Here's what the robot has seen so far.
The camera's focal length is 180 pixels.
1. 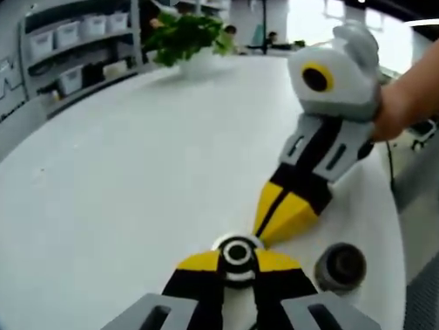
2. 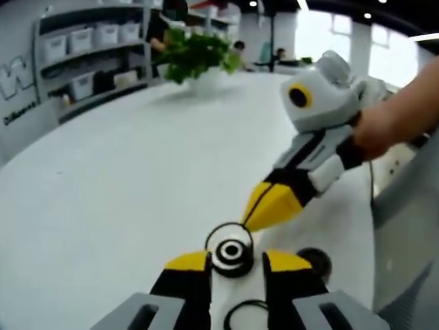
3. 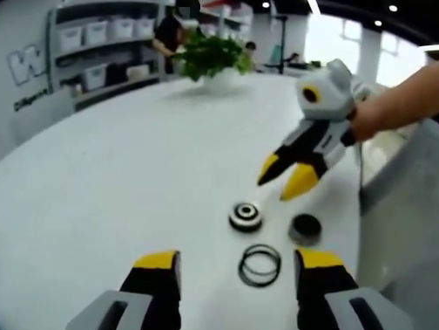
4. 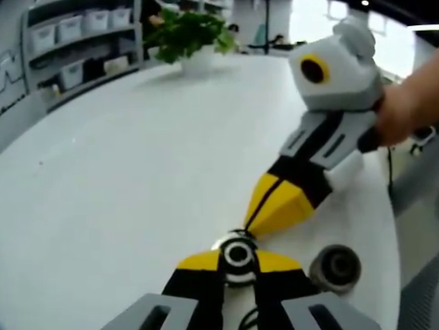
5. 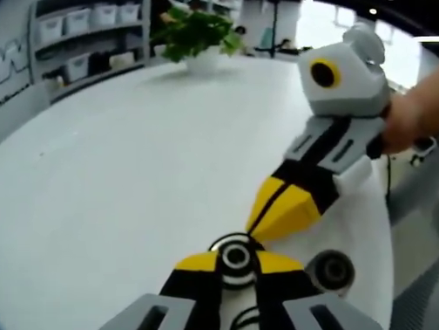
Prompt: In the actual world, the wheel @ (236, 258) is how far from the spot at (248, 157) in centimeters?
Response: They're about 15.4 centimeters apart.

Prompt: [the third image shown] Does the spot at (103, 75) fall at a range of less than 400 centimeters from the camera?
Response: yes

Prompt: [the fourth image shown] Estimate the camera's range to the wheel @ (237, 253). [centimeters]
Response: Approximately 11.8 centimeters.

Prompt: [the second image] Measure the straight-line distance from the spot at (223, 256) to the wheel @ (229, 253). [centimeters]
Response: ~0.6 centimeters

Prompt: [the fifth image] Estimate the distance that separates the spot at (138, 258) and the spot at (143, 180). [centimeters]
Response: Somewhere around 10.1 centimeters.

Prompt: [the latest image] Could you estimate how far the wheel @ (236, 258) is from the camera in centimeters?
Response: The depth is 11.5 centimeters.

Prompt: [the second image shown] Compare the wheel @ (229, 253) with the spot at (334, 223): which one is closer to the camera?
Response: The wheel @ (229, 253) is closer to the camera.

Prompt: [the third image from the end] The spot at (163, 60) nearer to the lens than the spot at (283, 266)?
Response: no

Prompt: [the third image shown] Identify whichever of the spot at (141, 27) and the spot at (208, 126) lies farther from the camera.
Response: The spot at (141, 27) sits farther back.

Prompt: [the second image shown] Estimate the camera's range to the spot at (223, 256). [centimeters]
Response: I'd say 15.7 centimeters.

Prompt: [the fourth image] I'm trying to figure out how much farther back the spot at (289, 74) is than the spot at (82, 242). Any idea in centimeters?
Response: Estimated 57.2 centimeters.

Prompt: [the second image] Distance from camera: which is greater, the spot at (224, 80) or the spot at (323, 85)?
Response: I think the spot at (224, 80).

